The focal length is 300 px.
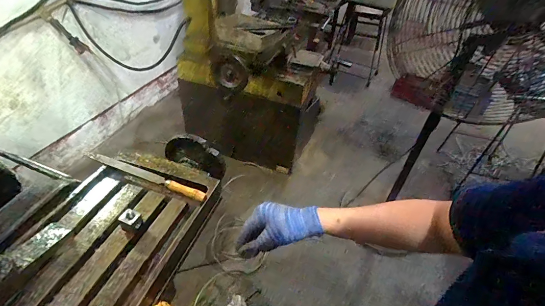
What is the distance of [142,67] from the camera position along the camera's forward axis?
205.2 centimetres

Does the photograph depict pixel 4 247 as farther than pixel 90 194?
No

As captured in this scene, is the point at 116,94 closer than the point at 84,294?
No

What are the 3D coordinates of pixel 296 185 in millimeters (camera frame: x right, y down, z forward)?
(177, 237, 2208)

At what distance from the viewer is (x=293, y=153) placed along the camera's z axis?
82.20 inches

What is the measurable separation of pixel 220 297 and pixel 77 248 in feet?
2.498

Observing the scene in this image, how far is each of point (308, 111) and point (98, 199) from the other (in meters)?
1.494

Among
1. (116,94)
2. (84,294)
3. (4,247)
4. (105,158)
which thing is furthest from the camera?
(116,94)

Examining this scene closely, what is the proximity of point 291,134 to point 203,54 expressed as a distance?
73.6cm

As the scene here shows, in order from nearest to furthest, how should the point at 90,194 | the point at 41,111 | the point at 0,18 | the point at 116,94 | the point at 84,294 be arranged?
1. the point at 84,294
2. the point at 90,194
3. the point at 0,18
4. the point at 41,111
5. the point at 116,94

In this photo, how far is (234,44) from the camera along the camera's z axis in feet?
3.976

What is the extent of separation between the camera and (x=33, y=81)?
1.479 m

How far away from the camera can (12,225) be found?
488 mm

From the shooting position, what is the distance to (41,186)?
0.538 m

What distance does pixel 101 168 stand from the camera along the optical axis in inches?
24.02

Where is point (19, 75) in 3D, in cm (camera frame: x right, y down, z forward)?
(-118.5, -36.2, 141.1)

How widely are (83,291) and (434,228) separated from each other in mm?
507

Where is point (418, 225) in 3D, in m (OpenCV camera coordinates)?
(0.213, 0.105, 0.441)

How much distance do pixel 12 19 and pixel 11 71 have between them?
0.745 ft

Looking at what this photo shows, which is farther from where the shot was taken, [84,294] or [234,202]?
[234,202]

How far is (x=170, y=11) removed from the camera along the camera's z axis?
2.144 meters

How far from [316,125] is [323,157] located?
0.794 feet

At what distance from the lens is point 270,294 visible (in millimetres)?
1403
